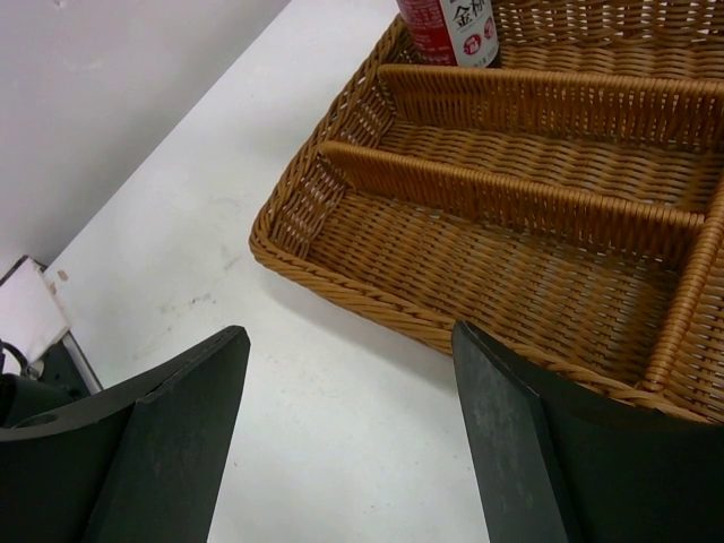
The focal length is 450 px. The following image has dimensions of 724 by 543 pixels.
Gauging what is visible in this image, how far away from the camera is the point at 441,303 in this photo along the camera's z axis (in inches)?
11.72

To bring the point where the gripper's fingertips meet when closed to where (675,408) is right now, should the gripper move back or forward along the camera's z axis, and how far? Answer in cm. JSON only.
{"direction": "forward", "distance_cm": 2.1}

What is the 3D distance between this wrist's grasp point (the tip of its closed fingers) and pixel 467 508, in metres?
0.153

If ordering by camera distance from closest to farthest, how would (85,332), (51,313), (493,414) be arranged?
1. (493,414)
2. (85,332)
3. (51,313)

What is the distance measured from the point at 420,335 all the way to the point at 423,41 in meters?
0.230

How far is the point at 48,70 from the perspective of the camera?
537 mm

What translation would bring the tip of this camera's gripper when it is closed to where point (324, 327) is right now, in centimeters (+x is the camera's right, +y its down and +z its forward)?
(-2.5, 2.0, 18.9)

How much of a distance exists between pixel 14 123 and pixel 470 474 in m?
0.636

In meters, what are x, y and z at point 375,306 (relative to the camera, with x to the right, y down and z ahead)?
(0.006, 0.017, 0.256)

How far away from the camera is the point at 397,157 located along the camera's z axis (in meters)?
0.301

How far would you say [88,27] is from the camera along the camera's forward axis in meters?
0.549

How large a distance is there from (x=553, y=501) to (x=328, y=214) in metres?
0.320

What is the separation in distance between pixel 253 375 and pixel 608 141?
1.000 feet

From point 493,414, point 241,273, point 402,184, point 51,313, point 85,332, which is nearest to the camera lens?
point 493,414

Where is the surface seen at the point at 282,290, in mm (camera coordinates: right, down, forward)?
(-69, 12, 375)

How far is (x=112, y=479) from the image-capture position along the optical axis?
71 millimetres

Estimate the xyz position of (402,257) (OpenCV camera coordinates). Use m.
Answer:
(0.028, -0.013, 0.329)

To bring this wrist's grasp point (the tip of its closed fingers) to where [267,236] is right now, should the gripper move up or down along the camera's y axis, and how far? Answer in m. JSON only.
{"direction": "up", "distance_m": 0.047}

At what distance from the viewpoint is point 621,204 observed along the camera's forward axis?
0.227m

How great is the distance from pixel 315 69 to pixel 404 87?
20.6 cm

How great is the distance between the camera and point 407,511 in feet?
0.823

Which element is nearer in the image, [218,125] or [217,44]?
[218,125]

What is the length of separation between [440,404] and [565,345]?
81mm

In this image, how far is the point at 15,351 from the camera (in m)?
0.486

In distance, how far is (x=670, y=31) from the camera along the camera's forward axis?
31.0 centimetres

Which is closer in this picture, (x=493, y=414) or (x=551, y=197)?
(x=493, y=414)

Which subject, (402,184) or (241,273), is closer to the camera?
(402,184)
